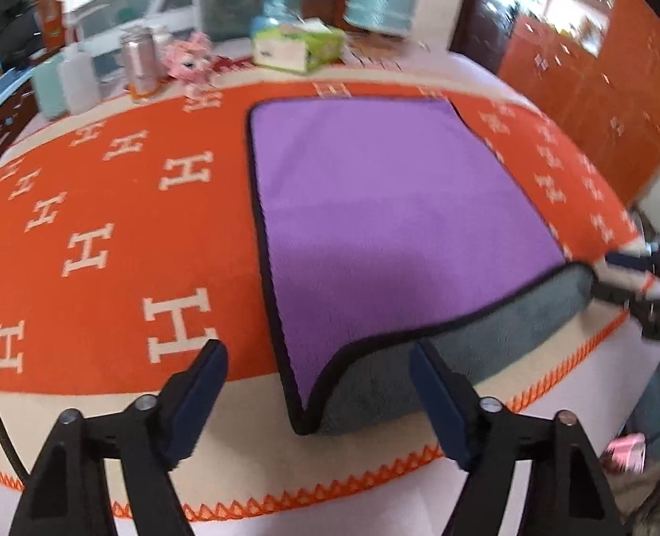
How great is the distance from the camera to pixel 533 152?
14.02 inches

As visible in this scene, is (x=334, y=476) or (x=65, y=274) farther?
(x=65, y=274)

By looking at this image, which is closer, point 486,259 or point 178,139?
point 486,259

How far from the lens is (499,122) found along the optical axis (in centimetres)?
38.9

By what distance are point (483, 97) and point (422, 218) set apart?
0.430 metres

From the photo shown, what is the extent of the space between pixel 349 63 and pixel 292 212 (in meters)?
0.396

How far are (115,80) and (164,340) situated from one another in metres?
0.565

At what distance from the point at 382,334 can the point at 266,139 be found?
209 millimetres

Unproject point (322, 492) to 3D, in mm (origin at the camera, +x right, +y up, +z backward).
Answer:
(-2, -120, -123)

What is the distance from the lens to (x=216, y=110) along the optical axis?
299 millimetres

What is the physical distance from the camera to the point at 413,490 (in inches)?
5.00

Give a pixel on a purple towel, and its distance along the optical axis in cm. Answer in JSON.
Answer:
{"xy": [389, 212], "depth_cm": 22.6}

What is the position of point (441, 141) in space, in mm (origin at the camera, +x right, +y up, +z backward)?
(131, 146, -301)

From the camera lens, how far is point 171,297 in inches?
6.76

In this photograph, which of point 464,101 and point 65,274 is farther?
point 464,101

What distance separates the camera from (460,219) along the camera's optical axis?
0.774 ft

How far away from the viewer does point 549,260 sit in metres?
0.229

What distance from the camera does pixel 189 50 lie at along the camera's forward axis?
0.268 metres
